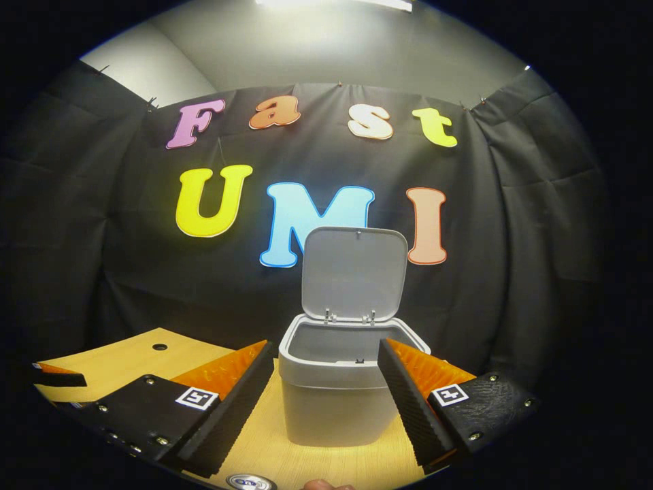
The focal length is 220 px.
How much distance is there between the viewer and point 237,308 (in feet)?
2.088

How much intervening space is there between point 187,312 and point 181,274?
6.24 inches

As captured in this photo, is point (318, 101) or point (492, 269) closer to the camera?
point (492, 269)

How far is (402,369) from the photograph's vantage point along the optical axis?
0.096 meters

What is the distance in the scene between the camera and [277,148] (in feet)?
2.300

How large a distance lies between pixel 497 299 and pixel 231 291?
3.262ft

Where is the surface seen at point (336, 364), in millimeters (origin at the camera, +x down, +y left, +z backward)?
(153, -11, -211)

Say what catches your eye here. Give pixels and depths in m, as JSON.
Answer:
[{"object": "bin", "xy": [335, 392], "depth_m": 0.213}]

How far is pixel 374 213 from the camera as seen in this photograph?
0.670 metres

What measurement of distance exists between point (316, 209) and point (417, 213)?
33.6 centimetres

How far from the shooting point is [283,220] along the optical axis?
65.5cm

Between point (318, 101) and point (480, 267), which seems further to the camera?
point (318, 101)

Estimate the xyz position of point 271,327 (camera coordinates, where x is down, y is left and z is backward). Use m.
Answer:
(0.300, 0.178, -0.633)

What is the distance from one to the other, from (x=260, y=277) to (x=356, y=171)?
499 millimetres

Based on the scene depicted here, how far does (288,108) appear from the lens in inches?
28.85

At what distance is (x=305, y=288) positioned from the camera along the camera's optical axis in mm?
387

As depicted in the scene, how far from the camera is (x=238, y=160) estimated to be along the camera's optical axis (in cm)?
69.1
